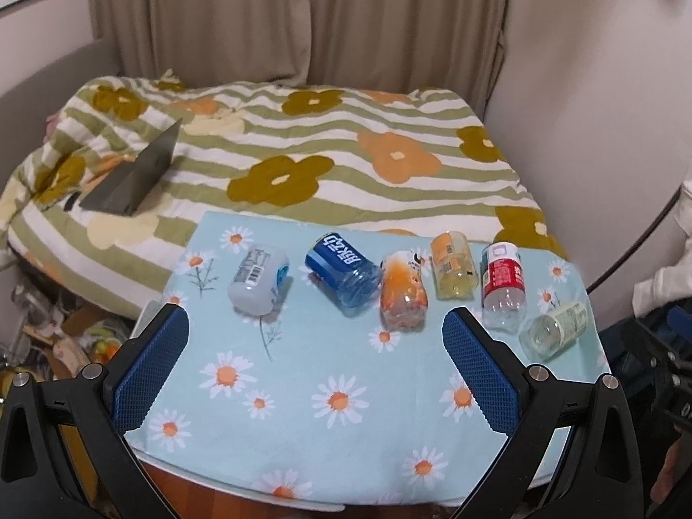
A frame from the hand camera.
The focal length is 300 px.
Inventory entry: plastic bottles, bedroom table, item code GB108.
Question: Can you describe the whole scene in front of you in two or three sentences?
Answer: A table with a light blue daisy-patterned cloth holds a row of plastic bottles with different labels. Behind it is a bed with a striped, flowered cover and an open laptop on it, in front of closed beige curtains. Two black gripper jaws with blue pads reach in from the bottom of the view.

Question: The flowered striped bed located at (319, 156) and the object located at (342, 269): which of them is farther from the lens?
Answer: The flowered striped bed

Question: will need to grip the object located at (258, 278), how wide is it
Answer: Roughly 5.7 centimetres

Question: What's the biggest dimension of the object located at (258, 278)?
Answer: Roughly 9.5 centimetres

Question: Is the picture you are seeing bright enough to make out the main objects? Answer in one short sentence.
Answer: Yes, the lighting is bright enough to make out the main objects.

Question: The daisy cloth located at (319, 362) or the laptop located at (139, 180): which one is nearer the camera?
Answer: The daisy cloth

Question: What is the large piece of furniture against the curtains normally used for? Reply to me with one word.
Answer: Sleeping

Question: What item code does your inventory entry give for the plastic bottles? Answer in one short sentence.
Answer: The item code is GB108.

